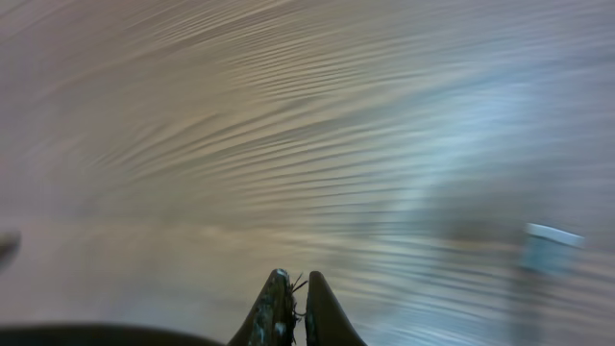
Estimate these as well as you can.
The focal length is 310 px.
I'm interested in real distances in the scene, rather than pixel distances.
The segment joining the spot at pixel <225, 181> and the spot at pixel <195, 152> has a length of 5.2 cm.
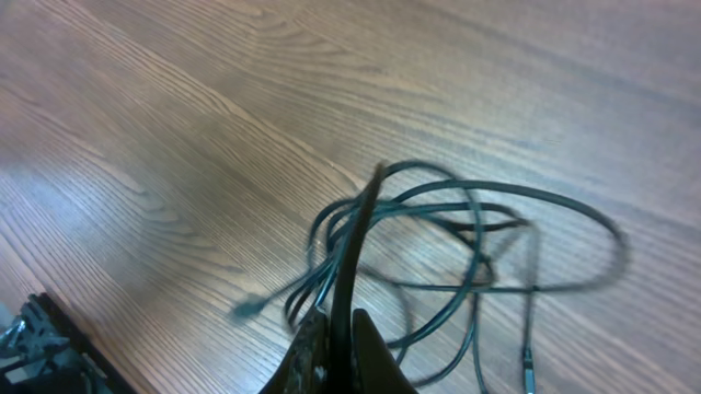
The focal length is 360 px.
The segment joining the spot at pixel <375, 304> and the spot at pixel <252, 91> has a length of 29.9 cm.
